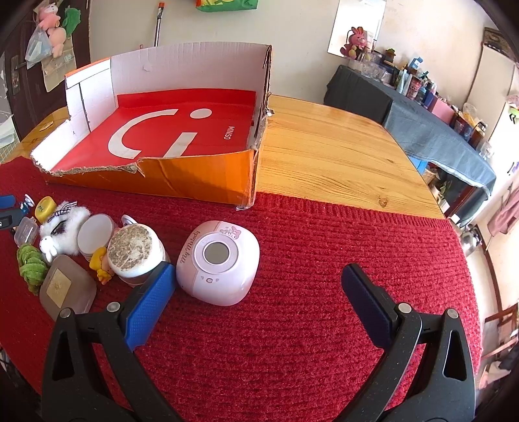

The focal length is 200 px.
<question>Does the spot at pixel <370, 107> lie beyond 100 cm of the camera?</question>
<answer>no</answer>
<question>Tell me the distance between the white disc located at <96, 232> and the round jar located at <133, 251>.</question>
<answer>5.8 cm</answer>
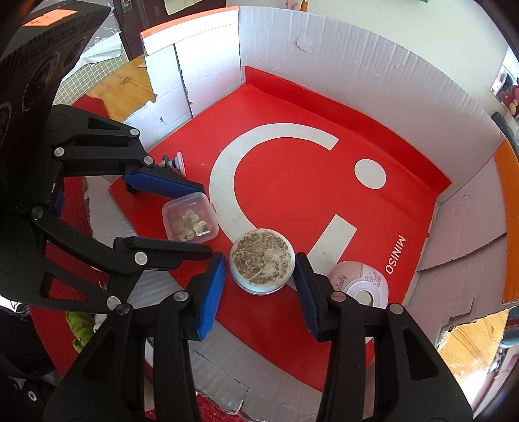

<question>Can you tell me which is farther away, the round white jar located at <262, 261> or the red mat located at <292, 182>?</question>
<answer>the red mat</answer>
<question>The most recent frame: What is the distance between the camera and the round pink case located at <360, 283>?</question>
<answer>9.4 cm</answer>
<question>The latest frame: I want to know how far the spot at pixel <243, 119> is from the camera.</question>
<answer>18.9 cm</answer>
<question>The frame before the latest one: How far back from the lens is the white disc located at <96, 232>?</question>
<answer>11.3 cm</answer>
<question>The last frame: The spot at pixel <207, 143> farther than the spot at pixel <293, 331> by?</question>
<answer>7.1 cm</answer>
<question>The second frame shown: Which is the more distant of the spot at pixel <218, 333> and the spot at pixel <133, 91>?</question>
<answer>the spot at pixel <133, 91></answer>
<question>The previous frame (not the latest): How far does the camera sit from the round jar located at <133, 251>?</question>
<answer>9.1 cm</answer>
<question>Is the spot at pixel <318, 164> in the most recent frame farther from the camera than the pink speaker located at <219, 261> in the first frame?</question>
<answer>yes</answer>
